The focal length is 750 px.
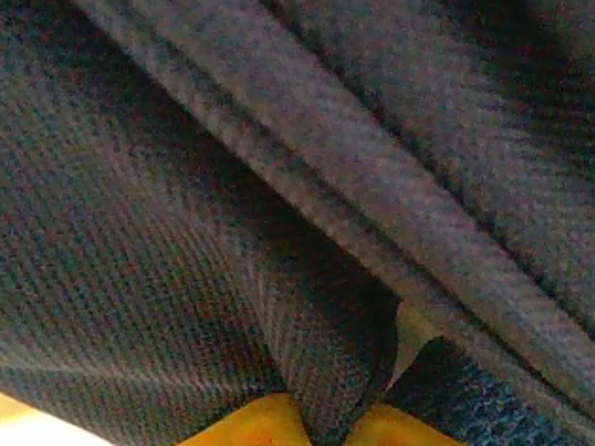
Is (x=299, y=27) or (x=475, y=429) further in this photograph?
(x=475, y=429)

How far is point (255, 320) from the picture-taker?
8.6 centimetres

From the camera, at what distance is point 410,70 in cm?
6.4

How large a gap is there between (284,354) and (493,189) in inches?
1.20

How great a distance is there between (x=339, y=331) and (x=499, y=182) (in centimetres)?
2.5

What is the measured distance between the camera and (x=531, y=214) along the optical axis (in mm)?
71

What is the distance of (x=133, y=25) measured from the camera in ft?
0.208

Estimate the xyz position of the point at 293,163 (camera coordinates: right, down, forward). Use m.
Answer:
(0.000, -0.006, 0.069)

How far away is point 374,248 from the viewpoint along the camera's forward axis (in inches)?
2.88

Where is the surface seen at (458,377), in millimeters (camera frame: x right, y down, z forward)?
(20, 19, 95)

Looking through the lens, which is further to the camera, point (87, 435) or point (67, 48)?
point (87, 435)

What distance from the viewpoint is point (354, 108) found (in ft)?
0.217

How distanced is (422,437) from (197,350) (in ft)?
0.093

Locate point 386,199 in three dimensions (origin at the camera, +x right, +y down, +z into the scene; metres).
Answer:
(0.008, -0.002, 0.069)

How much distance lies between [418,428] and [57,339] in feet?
0.142

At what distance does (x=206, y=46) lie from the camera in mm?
62

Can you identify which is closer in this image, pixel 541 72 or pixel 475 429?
pixel 541 72

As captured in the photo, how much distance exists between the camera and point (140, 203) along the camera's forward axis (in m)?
0.080

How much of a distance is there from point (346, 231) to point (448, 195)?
0.034 feet

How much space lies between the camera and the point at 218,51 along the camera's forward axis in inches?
2.45
